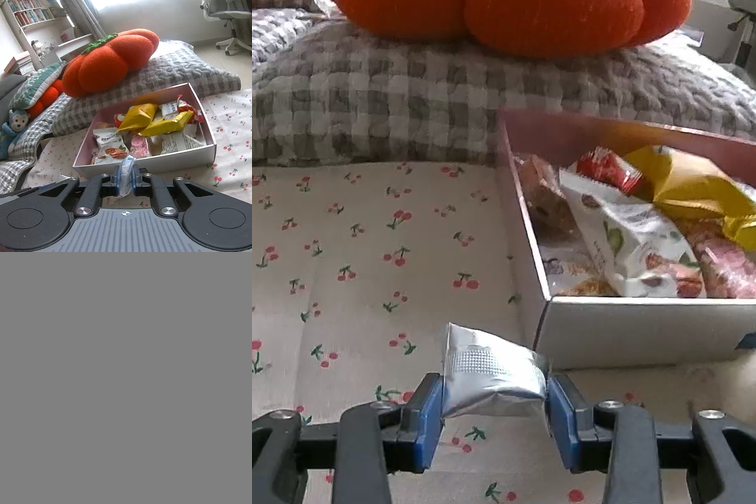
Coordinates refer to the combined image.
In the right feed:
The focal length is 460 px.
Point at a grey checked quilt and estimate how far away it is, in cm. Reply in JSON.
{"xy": [389, 107], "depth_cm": 31.5}
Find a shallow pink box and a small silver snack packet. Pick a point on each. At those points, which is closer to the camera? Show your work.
Shallow pink box: at (642, 332), depth: about 19.4 cm
Small silver snack packet: at (492, 378), depth: about 14.3 cm
Depths: 14.3 < 19.4
Answer: small silver snack packet
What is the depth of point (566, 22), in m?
0.292
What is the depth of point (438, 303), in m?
0.237
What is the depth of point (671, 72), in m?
0.379
